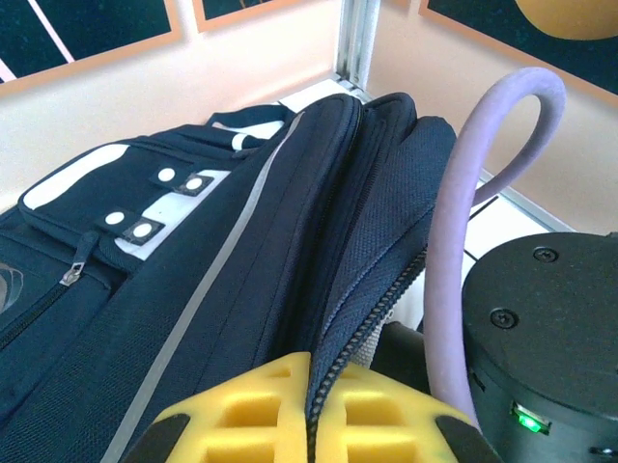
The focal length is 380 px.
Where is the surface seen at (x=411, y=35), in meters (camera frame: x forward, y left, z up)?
(0.516, -0.143, 0.271)

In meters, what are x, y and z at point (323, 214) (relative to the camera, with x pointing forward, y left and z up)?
(0.142, -0.006, 0.007)

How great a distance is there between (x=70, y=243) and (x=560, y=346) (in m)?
0.329

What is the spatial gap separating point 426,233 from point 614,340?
0.047 metres

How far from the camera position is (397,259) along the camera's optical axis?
0.289 feet

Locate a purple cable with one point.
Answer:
[445,243]

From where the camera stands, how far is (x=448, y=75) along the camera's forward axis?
49.9 centimetres

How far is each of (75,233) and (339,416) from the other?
0.310 meters

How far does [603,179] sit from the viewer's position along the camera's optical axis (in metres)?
0.408

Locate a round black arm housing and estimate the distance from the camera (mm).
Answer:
(541, 329), 90 mm

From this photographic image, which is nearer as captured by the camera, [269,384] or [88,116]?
[269,384]

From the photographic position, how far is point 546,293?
97 millimetres

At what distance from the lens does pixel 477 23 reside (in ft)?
1.454

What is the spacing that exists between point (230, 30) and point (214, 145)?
6.81 inches

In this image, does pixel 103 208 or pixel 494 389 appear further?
pixel 103 208

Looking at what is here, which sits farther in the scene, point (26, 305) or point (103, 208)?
point (103, 208)

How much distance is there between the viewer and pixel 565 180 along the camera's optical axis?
43.7 centimetres

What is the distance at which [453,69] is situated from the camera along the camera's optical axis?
1.612ft

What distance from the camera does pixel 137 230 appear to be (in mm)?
305
